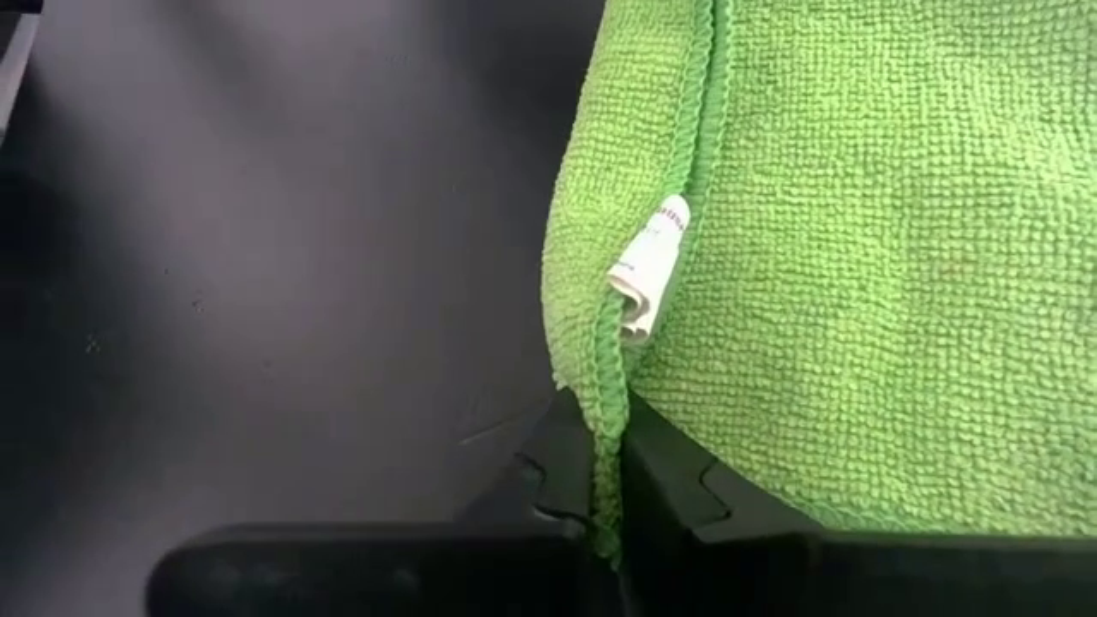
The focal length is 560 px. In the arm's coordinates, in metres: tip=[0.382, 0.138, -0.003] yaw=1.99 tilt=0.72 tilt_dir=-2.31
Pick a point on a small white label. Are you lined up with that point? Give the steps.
Small white label: pixel (648, 266)
Spot straight below the gripper: (604, 405)
Offset right in the image ~ 0.013 m
Offset up in the image ~ 0.020 m
Image right, in the arm's axes = (cos(yaw), sin(yaw)) = (cos(1.99), sin(1.99)) = (-0.407, 0.913)
Image up, in the arm's axes = (-sin(yaw), cos(yaw)) = (-0.913, -0.407)
Move = offset right * image right + offset up * image up = 0.013 * (-0.407, 0.913) + 0.020 * (-0.913, -0.407) = (-0.024, 0.004) m
Target = tip + move = (0.382, 0.138) + (-0.024, 0.004) = (0.358, 0.142) m
Length of the move = sqrt((-0.024)**2 + 0.004**2) = 0.024 m
Lined up (within 0.02 m)? 0.024 >= 0.02, so no
